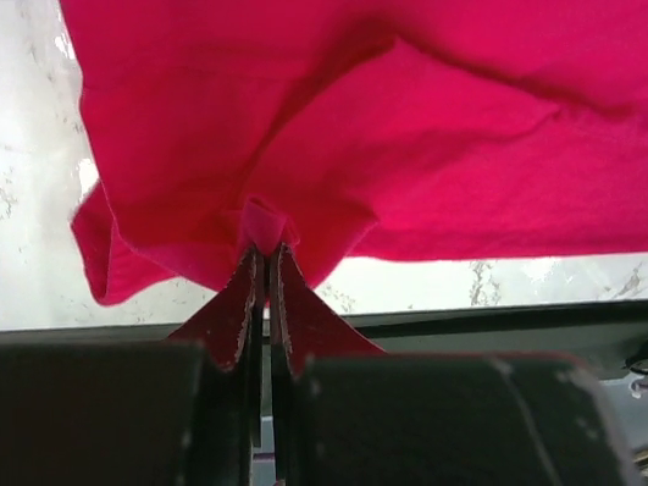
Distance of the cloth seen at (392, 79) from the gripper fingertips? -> 0.093 m
